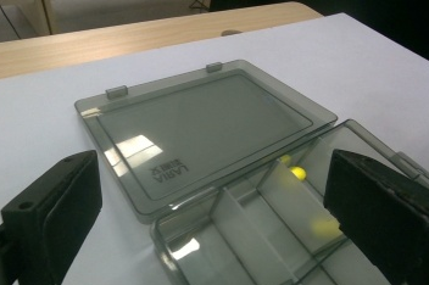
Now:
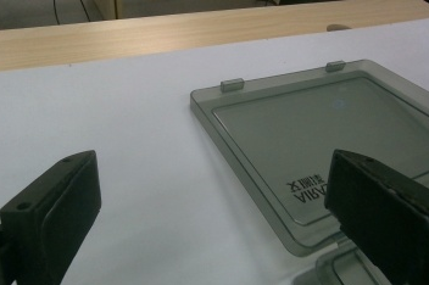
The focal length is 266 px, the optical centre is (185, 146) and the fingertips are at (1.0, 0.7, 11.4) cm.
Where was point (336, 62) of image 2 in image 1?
[214, 64]
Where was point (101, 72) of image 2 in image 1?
out of view
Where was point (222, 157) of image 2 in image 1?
[101, 155]
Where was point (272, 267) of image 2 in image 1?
[138, 239]
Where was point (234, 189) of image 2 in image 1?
[106, 180]
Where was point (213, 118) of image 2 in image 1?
[97, 123]
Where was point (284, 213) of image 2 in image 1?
[140, 192]
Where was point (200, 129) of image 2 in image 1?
[84, 134]
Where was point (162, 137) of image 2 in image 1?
[47, 144]
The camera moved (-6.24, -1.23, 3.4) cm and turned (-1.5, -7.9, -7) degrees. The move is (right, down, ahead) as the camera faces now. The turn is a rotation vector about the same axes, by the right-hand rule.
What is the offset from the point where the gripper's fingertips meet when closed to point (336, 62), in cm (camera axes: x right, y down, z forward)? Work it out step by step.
Same point in image 1: (214, 64)
Lens distortion: small
With the camera's turn undone = (214, 64) rotated by (1.5, 7.9, 7) degrees = (263, 61)
Shift in x = 263 - 336 = -73 px
Pixels from centre = 263 - 185 = 78 px
Depth = (focal length × move right - pixels from centre × move ahead) / shift = (266 × (-6.24) - 78 × 3.4) / (-73) = (-1659.84 - 265.2) / (-73) = -1925.04 / (-73) = 26.4 cm
Right of the camera ≈ 15.2 cm
Down from the camera ≈ -8.4 cm
Offset = (right, down, depth) - fingertips = (15.2, -8.4, 26.4) - (1.0, 0.7, 11.4) = (14.2, -9.1, 15.0) cm
Is that point where the fingertips would close? no
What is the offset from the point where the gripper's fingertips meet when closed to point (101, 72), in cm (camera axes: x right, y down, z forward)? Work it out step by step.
Same point in image 1: out of view, so can't triangulate
Estimated depth ≈ 22.1 cm
Right of the camera = (x - centre x) × depth / focal length = (101 - 185) × 22.1 / 266 = -7.0 cm
Down from the camera = (y - centre y) × depth / focal length = (72 - 146) × 22.1 / 266 = -6.1 cm
Offset = (right, down, depth) - fingertips = (-7.0, -6.1, 22.1) - (1.0, 0.7, 11.4) = (-8.0, -6.8, 10.7) cm
Is that point where the fingertips would close? no
